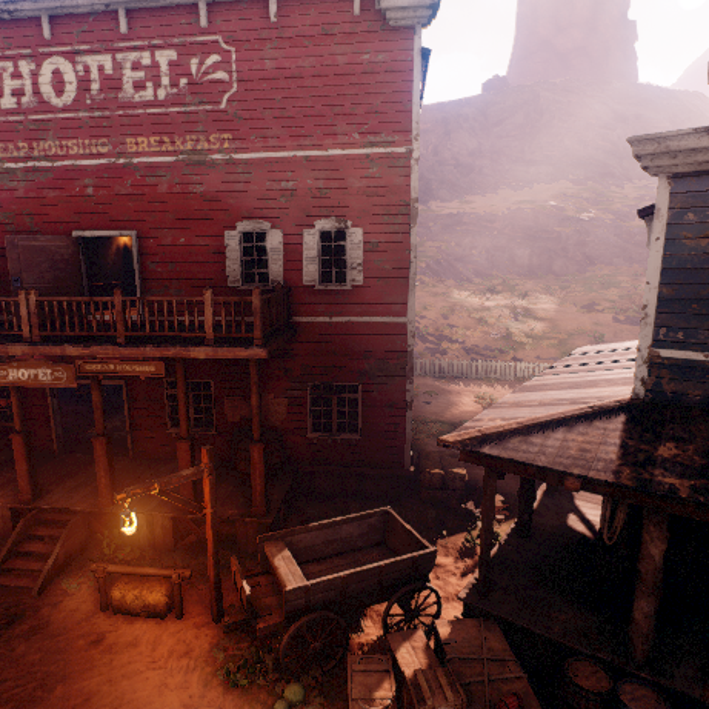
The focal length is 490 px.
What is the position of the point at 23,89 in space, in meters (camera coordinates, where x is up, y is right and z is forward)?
(6.70, -8.40, 12.13)

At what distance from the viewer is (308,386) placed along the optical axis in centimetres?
1295

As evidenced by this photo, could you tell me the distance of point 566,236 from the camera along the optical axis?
153 feet

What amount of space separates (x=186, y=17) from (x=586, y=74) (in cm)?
8318

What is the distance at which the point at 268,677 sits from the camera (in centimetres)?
759

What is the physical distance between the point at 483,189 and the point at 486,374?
1529 inches

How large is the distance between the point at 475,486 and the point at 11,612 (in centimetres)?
1151

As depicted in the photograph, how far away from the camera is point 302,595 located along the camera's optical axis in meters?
7.46

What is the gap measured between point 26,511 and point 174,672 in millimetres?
6092

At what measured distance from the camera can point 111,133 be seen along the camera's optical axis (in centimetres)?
1216

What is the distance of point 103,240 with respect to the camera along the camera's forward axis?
15.8 m

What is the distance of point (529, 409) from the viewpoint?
861cm

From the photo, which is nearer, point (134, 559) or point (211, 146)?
point (134, 559)

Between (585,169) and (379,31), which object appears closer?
(379,31)

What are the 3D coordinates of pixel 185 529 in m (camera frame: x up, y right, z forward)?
(-4.06, -3.92, 11.09)

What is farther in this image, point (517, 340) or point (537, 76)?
point (537, 76)

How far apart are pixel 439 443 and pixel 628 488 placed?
249 cm

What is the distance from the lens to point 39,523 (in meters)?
10.9

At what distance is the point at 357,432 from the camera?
43.3ft

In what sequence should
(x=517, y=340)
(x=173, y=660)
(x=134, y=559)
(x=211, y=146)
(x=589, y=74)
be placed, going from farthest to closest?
(x=589, y=74), (x=517, y=340), (x=211, y=146), (x=134, y=559), (x=173, y=660)

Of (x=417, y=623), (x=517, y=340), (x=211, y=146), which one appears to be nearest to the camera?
(x=417, y=623)

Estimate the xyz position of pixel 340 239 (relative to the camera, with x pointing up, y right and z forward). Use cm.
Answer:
(374, -49, 1610)

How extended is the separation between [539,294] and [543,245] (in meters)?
9.31
